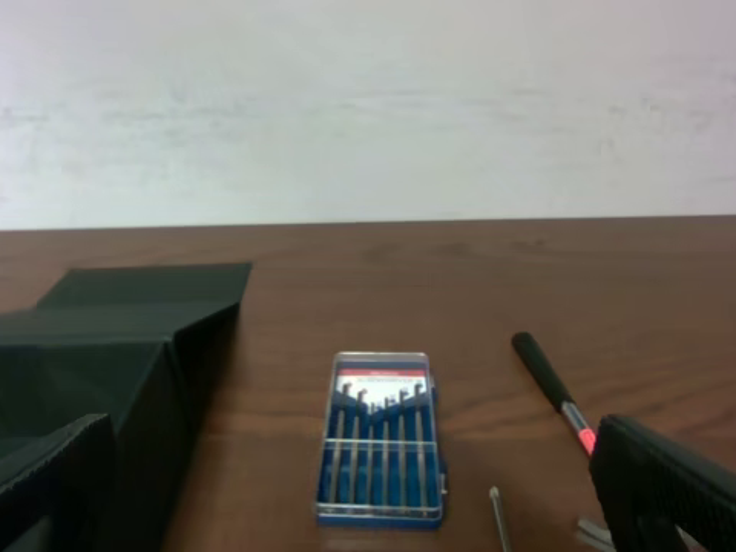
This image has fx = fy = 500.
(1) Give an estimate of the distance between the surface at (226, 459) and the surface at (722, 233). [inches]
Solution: 23.1in.
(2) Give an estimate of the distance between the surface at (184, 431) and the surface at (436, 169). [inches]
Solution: 15.7in.
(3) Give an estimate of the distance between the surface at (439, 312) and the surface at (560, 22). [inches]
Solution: 12.8in.
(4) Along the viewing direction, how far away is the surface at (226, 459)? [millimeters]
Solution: 307mm.
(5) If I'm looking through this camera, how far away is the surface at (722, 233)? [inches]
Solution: 22.7in.
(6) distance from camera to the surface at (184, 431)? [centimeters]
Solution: 31.0cm.
